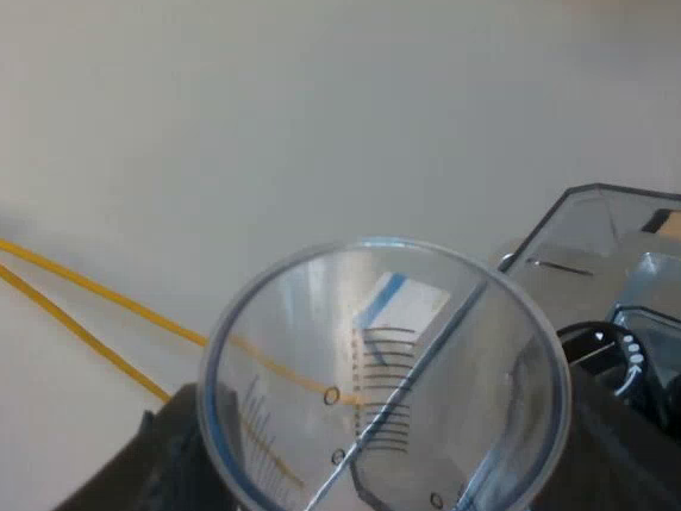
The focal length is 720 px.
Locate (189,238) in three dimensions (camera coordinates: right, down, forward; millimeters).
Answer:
(-189, -21, 915)

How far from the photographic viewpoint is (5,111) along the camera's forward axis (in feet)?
2.578

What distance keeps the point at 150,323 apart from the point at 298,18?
1.395 feet

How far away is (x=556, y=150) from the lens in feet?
3.373

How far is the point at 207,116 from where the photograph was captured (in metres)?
0.888

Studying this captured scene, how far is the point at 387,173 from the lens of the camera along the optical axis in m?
1.020

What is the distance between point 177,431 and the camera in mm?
97

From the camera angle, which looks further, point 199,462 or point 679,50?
point 679,50

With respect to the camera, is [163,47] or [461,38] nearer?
[163,47]

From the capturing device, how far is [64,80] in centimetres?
80.6

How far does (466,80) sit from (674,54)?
276 mm

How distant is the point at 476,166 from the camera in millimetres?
1054

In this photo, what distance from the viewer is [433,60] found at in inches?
40.09

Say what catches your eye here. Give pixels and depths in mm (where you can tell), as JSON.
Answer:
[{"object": "measuring glass", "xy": [383, 372]}, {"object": "bean hopper", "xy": [639, 265], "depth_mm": 282}]

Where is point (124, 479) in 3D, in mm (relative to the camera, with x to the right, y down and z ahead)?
(-26, 27, 86)

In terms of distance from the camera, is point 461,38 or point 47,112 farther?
point 461,38

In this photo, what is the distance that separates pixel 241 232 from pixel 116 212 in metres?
0.159

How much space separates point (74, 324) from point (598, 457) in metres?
0.831
